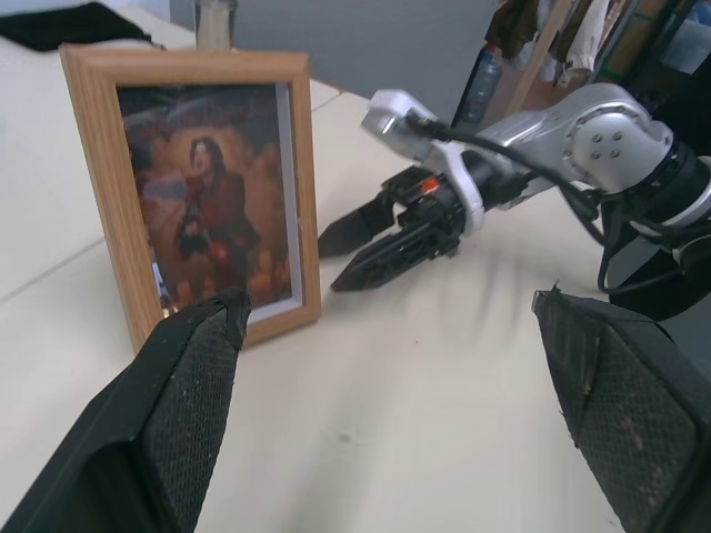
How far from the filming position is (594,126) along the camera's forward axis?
280 millimetres

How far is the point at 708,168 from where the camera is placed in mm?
300

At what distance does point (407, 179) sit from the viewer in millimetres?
301

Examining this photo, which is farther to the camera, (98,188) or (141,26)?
(141,26)

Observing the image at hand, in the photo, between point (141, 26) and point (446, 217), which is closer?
point (446, 217)

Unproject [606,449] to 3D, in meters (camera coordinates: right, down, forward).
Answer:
(0.043, 0.031, 0.074)

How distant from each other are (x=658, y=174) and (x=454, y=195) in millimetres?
144

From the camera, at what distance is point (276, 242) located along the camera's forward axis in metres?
0.27

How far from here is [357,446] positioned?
0.796 feet

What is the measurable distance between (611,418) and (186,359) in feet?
0.23

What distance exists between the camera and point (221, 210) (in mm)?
238

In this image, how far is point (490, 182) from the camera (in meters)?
0.29

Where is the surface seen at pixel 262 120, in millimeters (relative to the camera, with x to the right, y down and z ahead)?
(-49, -79, 232)

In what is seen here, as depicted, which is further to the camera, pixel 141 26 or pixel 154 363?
pixel 141 26

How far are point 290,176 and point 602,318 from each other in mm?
204

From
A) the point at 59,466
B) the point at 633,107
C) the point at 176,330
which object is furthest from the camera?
the point at 633,107

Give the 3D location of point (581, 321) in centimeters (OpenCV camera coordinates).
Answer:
(4.3, 1.0, 8.3)

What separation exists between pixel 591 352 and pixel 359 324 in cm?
24.3

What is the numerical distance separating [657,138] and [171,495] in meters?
0.34

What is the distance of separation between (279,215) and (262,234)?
0.59 inches

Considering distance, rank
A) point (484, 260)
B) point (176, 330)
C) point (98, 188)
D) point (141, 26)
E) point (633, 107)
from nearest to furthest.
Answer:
point (176, 330), point (98, 188), point (633, 107), point (484, 260), point (141, 26)

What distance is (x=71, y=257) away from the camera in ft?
0.96

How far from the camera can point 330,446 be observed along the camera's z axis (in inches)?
9.40
